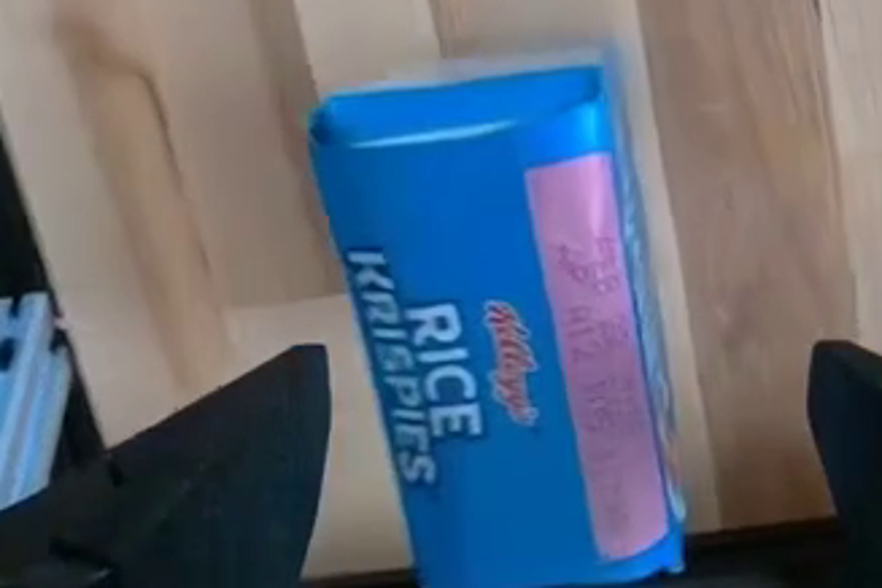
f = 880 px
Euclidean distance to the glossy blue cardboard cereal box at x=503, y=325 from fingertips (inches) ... 0.5
